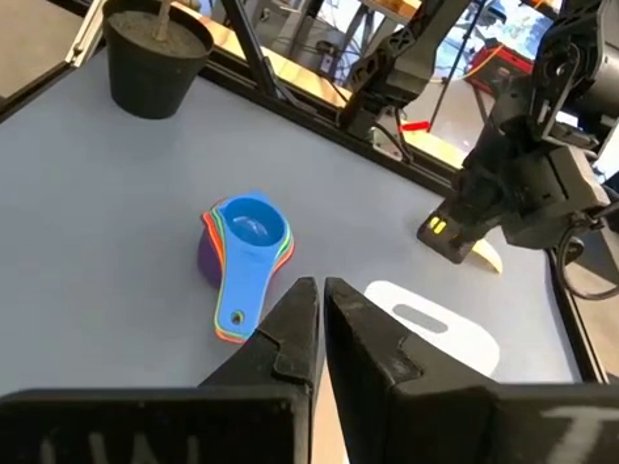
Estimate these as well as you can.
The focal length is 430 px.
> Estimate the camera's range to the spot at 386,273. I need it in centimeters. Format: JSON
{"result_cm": 51.5}
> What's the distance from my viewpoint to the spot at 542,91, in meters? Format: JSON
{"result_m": 0.348}
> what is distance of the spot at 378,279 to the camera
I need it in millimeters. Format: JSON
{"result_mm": 502}
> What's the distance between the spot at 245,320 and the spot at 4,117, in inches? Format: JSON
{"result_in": 13.1}
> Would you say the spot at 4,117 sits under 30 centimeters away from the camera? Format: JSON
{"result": false}
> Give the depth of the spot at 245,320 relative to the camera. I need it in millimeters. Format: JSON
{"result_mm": 316}
